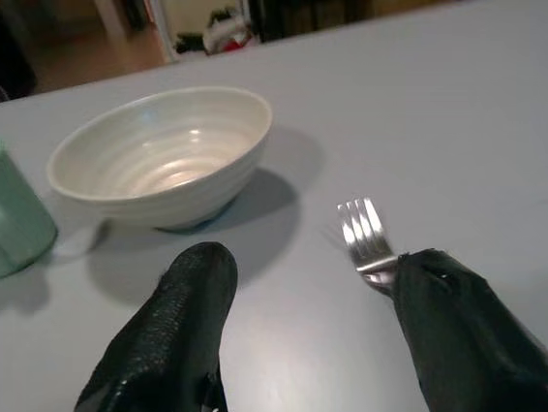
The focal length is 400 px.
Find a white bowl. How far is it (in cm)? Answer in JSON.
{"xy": [162, 160], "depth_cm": 32.9}
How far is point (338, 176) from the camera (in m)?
0.306
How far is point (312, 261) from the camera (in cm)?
24.3
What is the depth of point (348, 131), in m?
0.357
